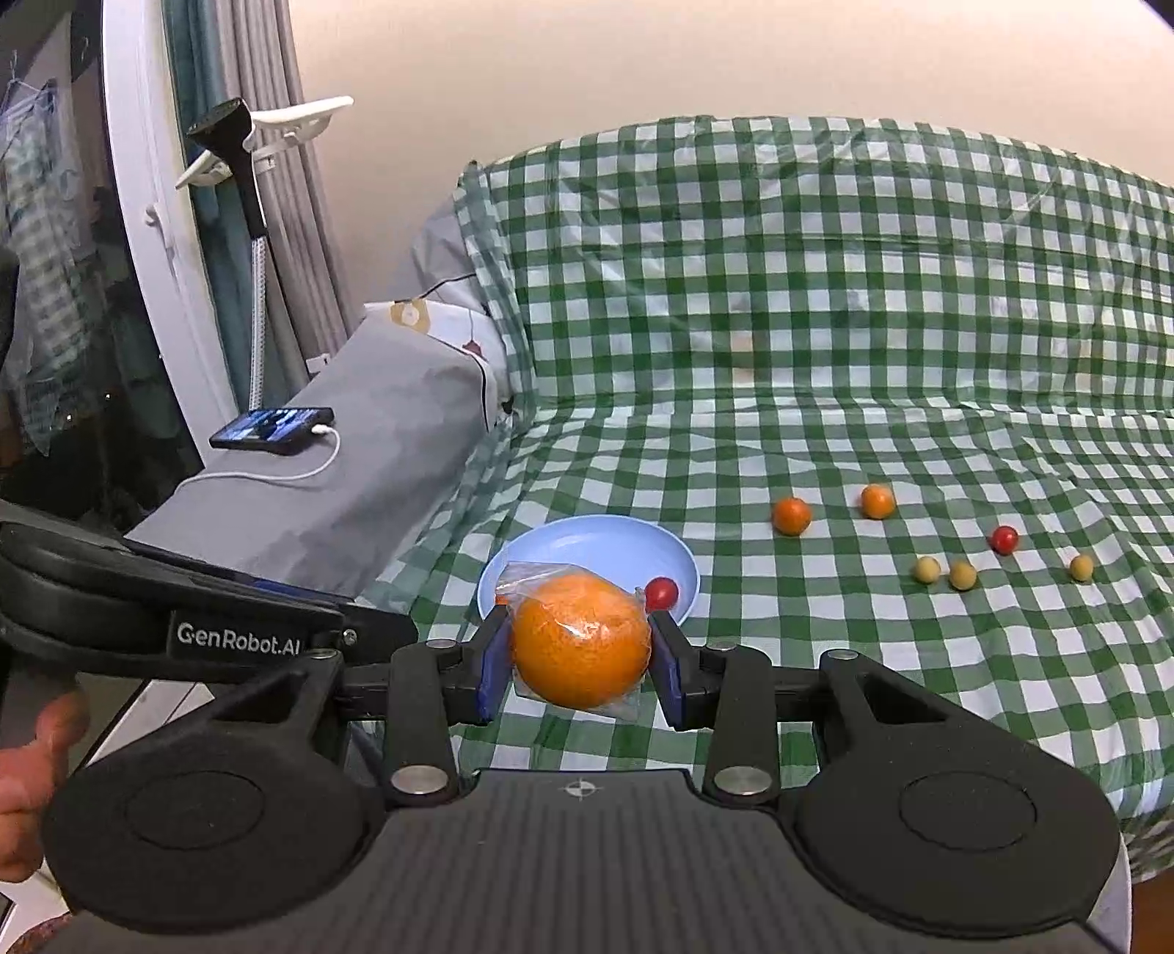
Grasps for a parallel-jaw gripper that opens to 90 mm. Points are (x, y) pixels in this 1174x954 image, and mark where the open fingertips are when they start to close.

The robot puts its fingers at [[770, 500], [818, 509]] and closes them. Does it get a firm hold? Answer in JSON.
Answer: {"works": false, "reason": "misses"}

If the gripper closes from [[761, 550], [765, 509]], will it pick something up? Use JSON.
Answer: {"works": false, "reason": "slips"}

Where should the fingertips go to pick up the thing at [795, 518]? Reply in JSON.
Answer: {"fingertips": [[758, 534], [823, 511]]}

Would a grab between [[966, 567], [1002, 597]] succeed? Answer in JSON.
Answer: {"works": false, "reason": "slips"}

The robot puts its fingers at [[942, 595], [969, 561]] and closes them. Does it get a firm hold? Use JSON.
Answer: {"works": true}

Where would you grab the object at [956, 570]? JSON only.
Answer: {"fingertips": [[943, 595], [979, 567]]}

